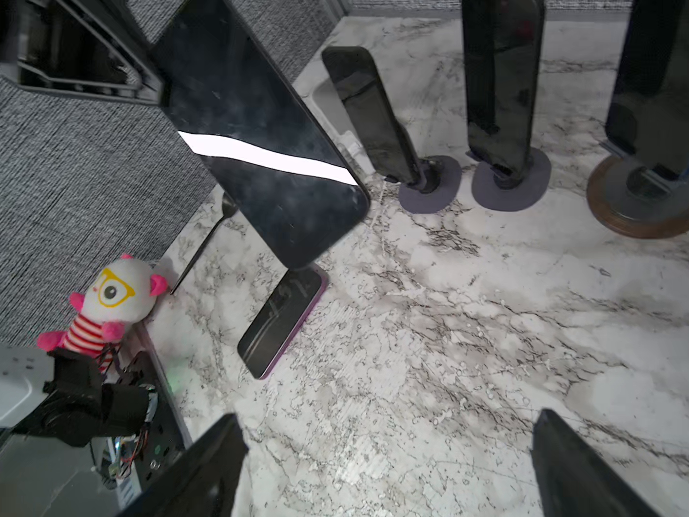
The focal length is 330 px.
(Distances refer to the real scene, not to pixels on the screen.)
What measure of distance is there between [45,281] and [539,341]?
813 millimetres

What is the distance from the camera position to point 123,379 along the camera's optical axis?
0.57 meters

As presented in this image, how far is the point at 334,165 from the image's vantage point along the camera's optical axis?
0.611 feet

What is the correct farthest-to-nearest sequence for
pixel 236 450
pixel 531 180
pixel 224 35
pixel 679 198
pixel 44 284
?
pixel 44 284 > pixel 531 180 > pixel 679 198 > pixel 224 35 > pixel 236 450

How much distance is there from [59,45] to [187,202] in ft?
1.89

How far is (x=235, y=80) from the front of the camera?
188 mm

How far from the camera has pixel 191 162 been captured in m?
0.72

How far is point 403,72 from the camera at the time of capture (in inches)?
20.67

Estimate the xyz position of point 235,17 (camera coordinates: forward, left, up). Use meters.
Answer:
(0.178, 0.057, 0.121)

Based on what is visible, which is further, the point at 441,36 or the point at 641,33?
the point at 441,36

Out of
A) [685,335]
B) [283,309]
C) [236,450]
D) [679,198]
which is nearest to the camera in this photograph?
[236,450]

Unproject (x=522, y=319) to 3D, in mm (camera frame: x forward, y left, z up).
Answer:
(292, -168, -53)

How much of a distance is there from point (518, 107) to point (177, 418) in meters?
0.55

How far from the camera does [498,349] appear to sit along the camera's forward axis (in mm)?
295

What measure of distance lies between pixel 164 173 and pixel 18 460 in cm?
54.8

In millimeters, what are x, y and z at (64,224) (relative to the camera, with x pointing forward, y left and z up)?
(644, 496, 59)

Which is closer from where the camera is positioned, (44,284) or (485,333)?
(485,333)

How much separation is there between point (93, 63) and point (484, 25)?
0.860 feet

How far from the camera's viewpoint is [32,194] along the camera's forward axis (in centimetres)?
60.5

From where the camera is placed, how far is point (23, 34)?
0.630 ft

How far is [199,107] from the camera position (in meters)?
0.20

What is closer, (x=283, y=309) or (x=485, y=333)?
(x=485, y=333)

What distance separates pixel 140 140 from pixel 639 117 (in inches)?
29.59
